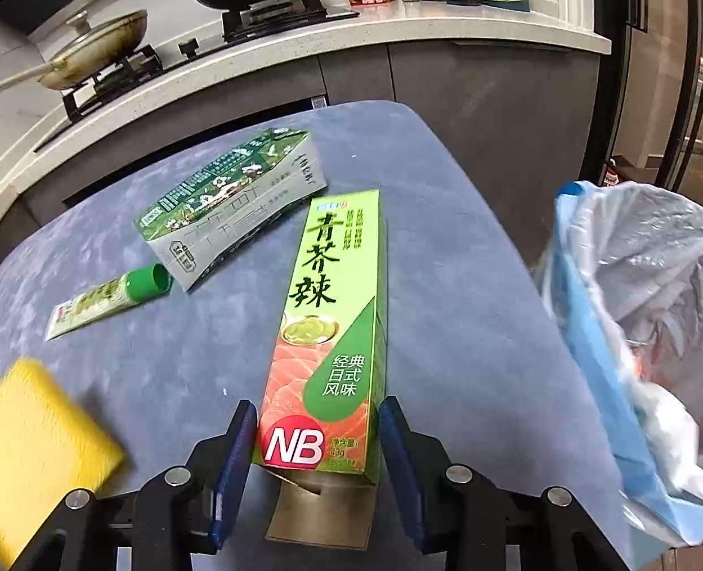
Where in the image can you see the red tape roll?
Red tape roll not visible.
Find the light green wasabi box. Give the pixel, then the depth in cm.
[334, 329], 13.0 centimetres
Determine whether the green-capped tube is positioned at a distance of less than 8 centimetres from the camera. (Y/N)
N.
